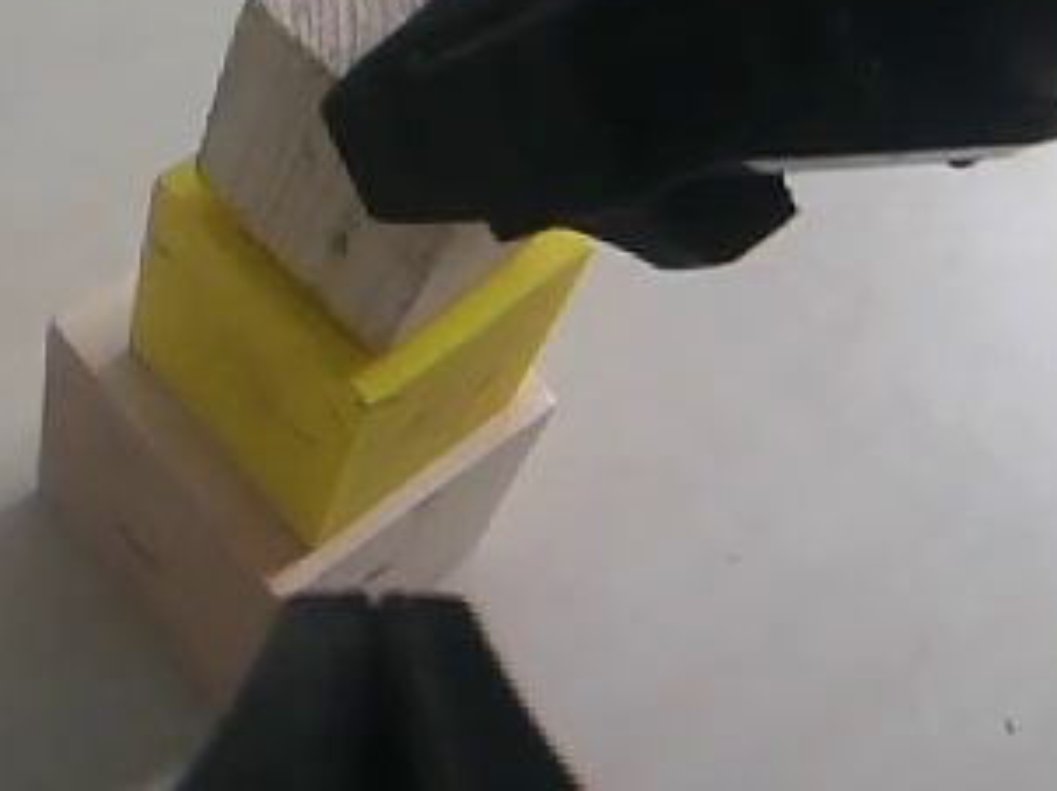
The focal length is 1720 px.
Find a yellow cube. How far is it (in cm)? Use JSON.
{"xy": [327, 421], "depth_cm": 31.0}
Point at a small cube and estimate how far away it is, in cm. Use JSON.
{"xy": [320, 19], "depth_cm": 27.3}
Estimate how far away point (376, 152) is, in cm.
25.0
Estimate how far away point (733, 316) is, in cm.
49.6
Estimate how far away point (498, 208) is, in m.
0.238
